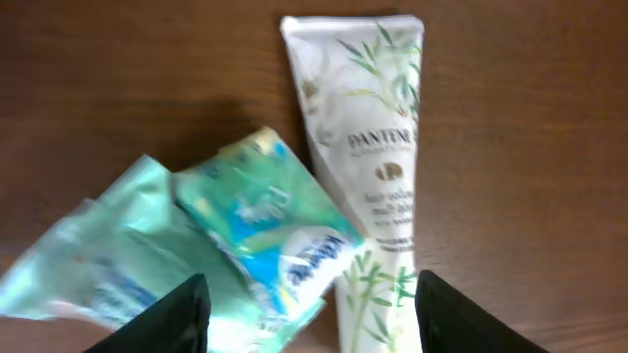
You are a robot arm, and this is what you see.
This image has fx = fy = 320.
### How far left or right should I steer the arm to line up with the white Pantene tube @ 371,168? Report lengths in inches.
1.1 to the right

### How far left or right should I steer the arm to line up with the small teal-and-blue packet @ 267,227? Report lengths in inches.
0.7 to the left

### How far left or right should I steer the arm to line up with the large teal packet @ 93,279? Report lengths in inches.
3.2 to the left

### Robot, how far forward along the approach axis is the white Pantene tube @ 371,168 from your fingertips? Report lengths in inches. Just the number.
2.6

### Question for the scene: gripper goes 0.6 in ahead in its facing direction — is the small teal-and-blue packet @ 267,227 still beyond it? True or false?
true

